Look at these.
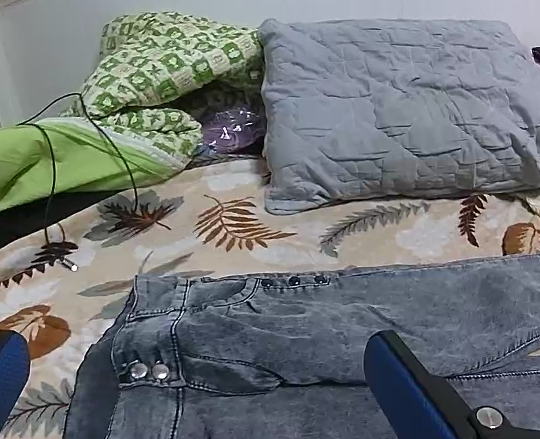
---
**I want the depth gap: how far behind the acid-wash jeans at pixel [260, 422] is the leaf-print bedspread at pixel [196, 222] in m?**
0.339

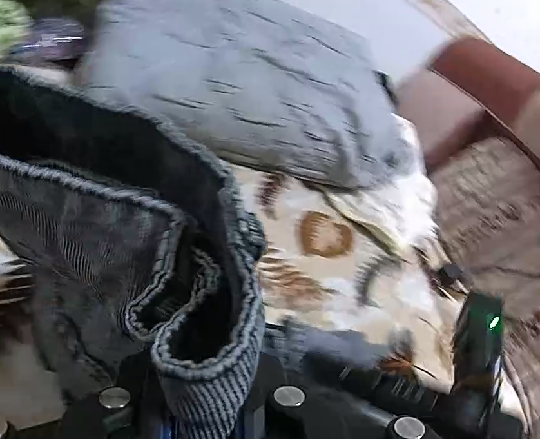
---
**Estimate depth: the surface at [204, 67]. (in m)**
0.606

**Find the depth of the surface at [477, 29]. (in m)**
1.192

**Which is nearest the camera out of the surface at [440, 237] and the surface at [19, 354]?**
surface at [19, 354]

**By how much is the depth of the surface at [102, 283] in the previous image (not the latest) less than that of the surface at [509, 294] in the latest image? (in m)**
0.205

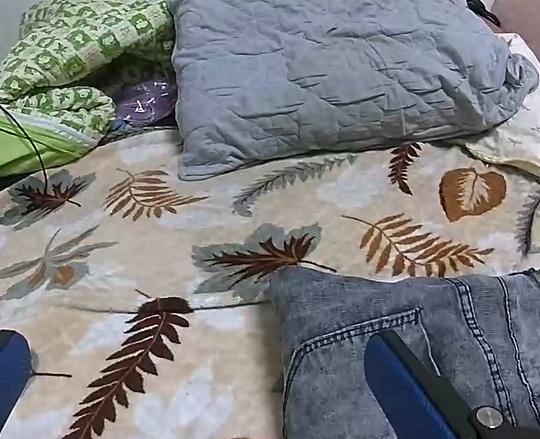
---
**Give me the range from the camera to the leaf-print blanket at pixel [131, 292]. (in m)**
0.388

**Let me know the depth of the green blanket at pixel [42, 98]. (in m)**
0.598

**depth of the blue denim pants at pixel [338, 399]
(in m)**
0.236

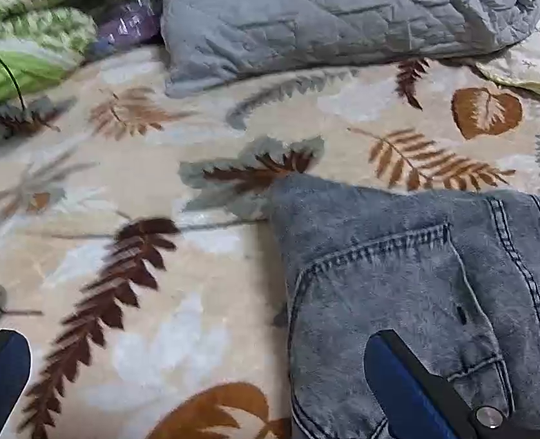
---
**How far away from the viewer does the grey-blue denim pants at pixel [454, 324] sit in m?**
0.194

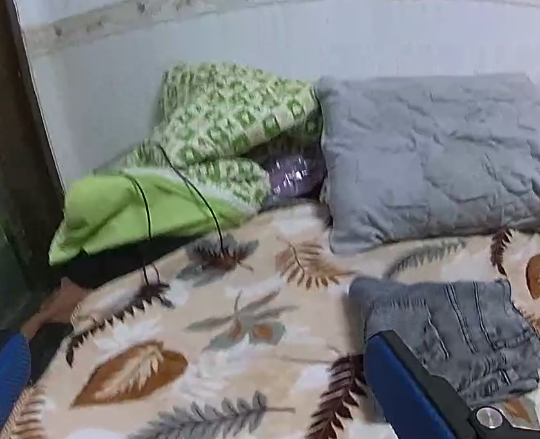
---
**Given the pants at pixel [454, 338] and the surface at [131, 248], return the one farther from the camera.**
surface at [131, 248]

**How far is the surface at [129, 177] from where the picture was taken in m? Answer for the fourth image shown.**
0.386

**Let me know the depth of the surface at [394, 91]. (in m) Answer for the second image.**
1.205

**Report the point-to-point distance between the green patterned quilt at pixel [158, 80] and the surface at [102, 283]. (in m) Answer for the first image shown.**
0.387

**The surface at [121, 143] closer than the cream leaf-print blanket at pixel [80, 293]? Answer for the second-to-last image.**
no

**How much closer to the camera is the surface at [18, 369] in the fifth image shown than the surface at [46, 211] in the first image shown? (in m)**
0.489

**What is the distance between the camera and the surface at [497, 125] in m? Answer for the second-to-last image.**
0.444

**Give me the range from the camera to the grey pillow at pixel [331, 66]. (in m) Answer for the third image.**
0.587

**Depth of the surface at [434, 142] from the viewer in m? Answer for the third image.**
0.646

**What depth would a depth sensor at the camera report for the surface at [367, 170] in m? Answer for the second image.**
0.741

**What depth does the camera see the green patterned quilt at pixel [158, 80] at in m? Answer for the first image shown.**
0.674

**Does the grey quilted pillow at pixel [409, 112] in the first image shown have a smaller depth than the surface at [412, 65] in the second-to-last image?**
no

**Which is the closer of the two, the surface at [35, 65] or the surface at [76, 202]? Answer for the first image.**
surface at [76, 202]

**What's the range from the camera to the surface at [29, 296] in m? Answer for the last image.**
1.035

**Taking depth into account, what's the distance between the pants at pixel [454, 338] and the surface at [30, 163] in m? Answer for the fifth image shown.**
1.209

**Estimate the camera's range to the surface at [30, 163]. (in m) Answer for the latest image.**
1.071

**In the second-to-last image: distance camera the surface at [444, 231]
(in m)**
0.227

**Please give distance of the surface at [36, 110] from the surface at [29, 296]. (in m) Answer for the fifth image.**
0.593

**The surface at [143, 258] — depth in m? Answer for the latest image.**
0.690

